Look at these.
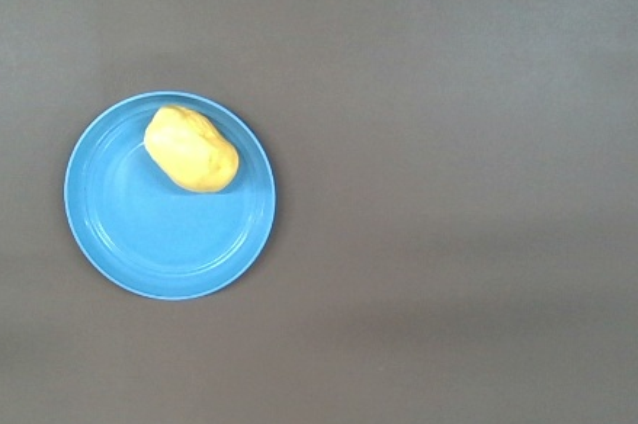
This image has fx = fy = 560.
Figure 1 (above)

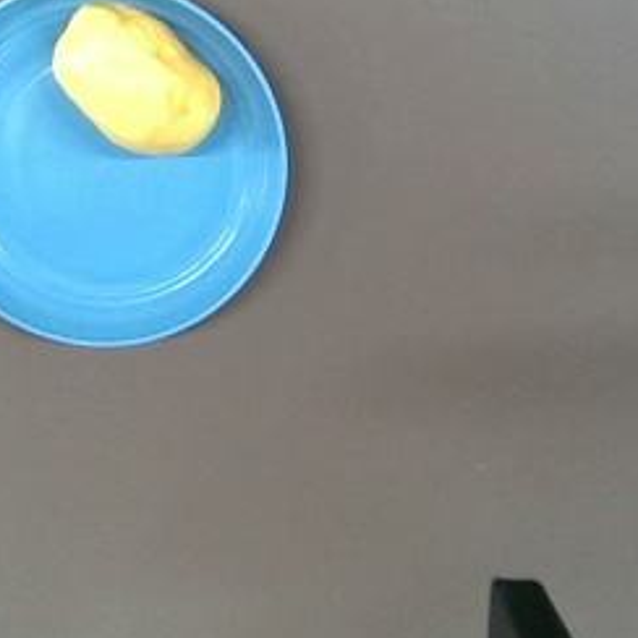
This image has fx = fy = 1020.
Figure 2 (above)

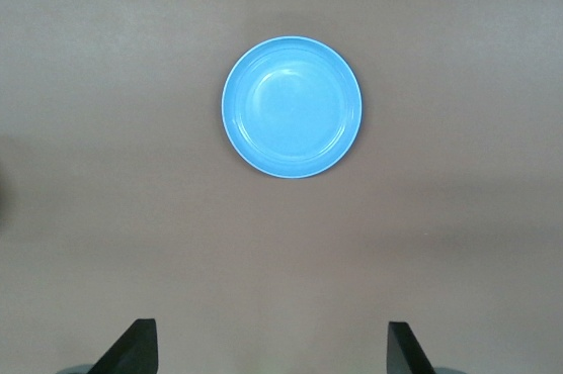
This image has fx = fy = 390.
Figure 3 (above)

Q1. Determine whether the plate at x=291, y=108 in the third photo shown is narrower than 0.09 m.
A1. No.

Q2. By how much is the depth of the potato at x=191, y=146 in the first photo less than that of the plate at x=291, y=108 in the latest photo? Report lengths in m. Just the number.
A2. 0.079

